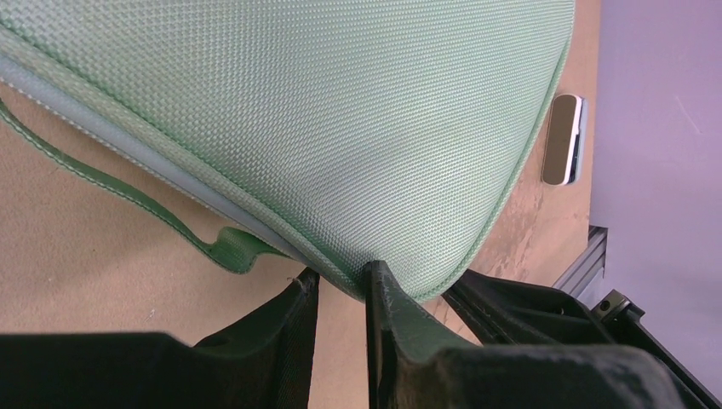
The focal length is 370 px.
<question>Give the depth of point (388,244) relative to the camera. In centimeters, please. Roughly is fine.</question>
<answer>Its depth is about 15 centimeters.</answer>
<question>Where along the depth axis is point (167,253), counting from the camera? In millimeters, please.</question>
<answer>It's 179 millimeters away.</answer>
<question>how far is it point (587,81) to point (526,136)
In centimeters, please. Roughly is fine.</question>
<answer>~38 centimeters</answer>
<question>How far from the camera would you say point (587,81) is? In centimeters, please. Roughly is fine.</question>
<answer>About 48 centimeters from the camera.</answer>
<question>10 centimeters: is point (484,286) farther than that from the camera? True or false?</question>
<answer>true</answer>
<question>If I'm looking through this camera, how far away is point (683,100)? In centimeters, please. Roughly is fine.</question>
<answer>Roughly 49 centimeters.</answer>
